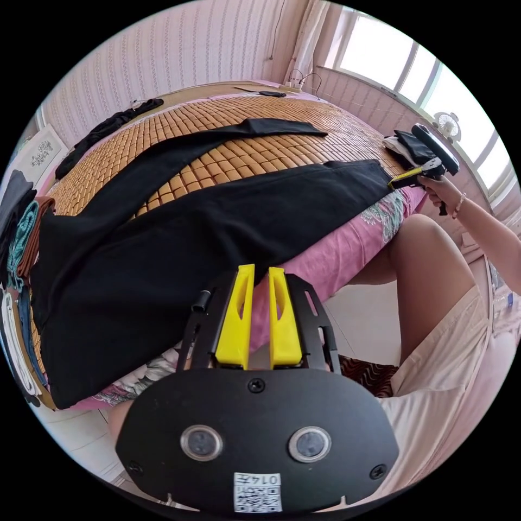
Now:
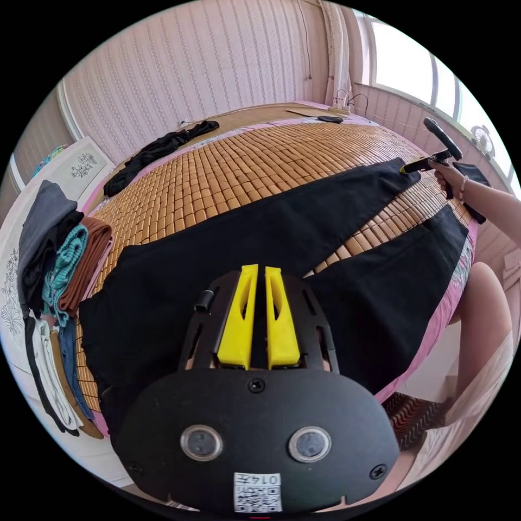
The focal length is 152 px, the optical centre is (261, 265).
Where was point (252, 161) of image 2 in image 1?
[170, 130]
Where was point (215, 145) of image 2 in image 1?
[150, 121]
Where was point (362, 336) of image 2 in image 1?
[202, 247]
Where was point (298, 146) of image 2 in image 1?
[218, 114]
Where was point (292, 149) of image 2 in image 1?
[210, 117]
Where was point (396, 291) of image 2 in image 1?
[254, 209]
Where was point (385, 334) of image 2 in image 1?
[227, 245]
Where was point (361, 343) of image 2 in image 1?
[199, 254]
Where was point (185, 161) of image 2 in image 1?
[121, 137]
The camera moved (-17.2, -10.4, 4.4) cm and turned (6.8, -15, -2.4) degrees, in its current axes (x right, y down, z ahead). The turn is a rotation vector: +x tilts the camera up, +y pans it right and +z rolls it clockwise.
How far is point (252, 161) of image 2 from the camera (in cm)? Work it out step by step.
In image 1: (170, 130)
Lens distortion: too large to triangulate
Depth ≈ 44.3 cm
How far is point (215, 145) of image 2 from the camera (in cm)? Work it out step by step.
In image 1: (150, 121)
Lens distortion: too large to triangulate
Depth ≈ 58.5 cm
